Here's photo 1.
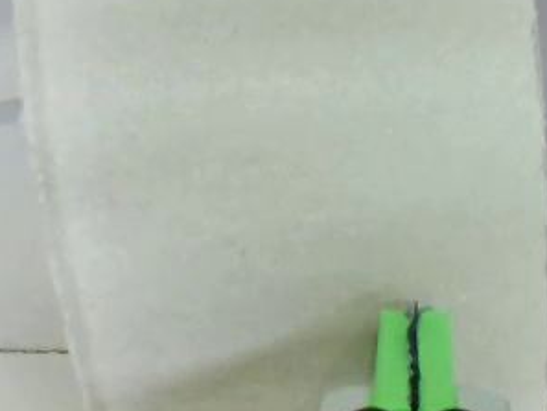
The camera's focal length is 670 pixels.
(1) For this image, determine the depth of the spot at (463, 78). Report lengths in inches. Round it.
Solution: 5 inches
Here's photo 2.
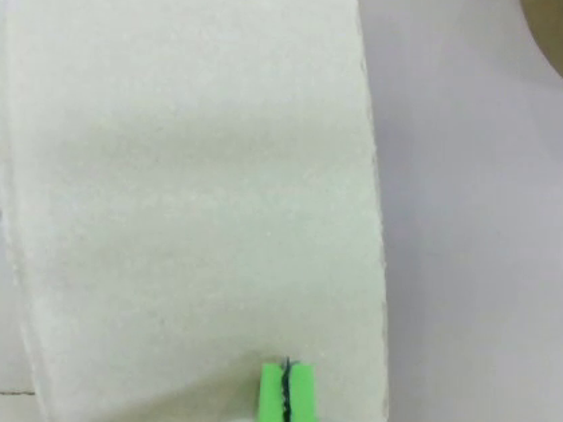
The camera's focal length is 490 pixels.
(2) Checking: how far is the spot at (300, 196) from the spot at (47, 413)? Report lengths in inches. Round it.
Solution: 4 inches
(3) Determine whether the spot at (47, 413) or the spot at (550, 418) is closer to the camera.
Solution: the spot at (47, 413)
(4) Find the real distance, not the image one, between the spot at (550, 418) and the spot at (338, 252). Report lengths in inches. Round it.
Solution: 9 inches
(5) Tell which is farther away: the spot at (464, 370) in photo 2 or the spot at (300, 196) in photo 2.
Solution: the spot at (464, 370) in photo 2
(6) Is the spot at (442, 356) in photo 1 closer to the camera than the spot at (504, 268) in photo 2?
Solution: yes
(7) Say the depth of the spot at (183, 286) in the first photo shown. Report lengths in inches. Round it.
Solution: 5 inches
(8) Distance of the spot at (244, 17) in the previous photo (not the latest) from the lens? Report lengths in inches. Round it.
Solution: 5 inches
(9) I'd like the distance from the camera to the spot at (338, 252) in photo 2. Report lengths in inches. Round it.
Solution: 5 inches
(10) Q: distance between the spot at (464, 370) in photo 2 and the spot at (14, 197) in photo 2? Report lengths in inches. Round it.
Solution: 9 inches
